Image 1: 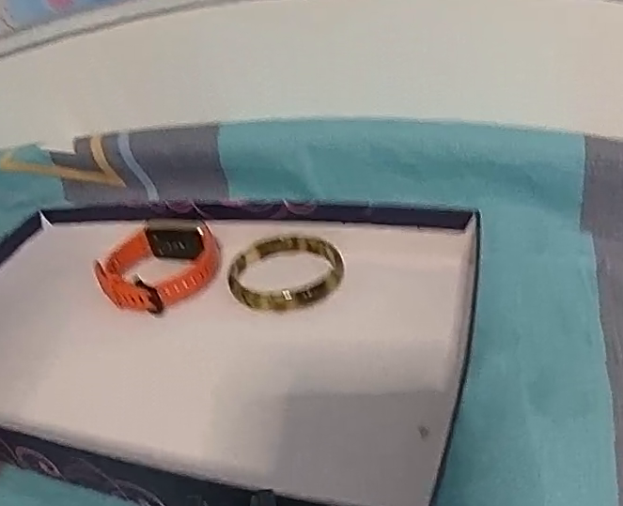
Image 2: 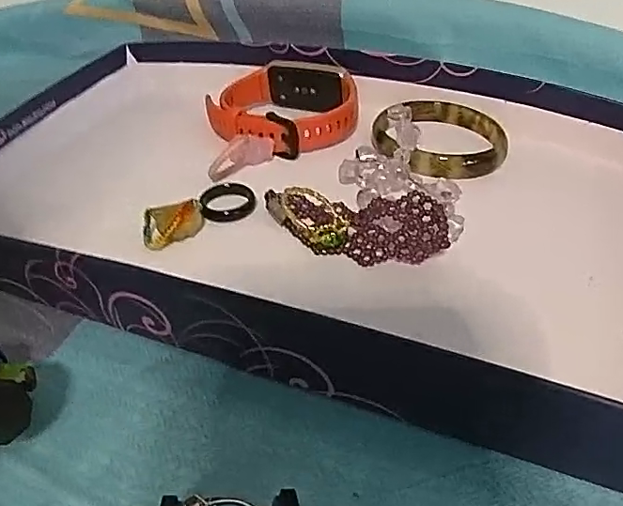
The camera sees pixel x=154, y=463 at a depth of 139 mm.
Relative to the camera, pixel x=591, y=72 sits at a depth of 310 mm.
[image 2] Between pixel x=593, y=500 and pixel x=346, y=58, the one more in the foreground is pixel x=593, y=500.
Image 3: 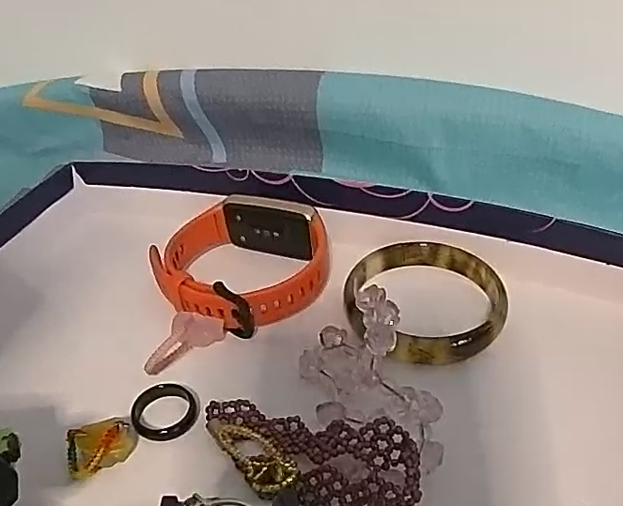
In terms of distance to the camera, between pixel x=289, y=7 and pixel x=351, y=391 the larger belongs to pixel x=289, y=7.
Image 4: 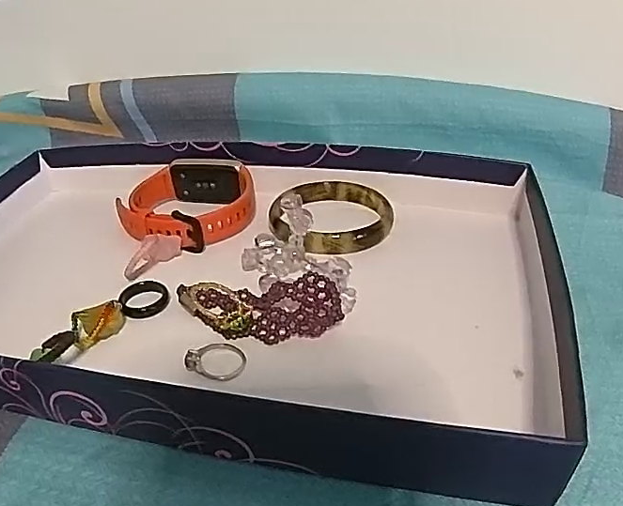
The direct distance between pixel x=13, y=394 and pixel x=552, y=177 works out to 338 mm.
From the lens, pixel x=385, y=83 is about 378 mm away.
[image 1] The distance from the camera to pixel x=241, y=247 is 340 mm.
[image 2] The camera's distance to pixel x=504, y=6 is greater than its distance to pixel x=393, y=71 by 44 mm.
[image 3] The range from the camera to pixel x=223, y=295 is 202 mm.
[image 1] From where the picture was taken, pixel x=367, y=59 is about 376 mm away.
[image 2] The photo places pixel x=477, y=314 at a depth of 177 mm.
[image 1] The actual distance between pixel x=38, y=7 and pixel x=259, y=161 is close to 237 mm.
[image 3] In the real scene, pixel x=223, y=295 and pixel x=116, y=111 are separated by 236 mm, point to point.
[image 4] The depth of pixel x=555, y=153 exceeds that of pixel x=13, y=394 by 175 mm.
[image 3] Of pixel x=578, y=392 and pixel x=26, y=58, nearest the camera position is pixel x=578, y=392.
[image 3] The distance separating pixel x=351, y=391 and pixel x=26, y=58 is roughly 390 mm.
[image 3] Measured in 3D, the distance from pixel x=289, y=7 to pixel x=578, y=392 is 253 mm.
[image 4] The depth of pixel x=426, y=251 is 272 mm.
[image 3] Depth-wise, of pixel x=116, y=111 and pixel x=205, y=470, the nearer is pixel x=205, y=470.
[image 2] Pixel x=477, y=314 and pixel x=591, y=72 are 221 mm apart.
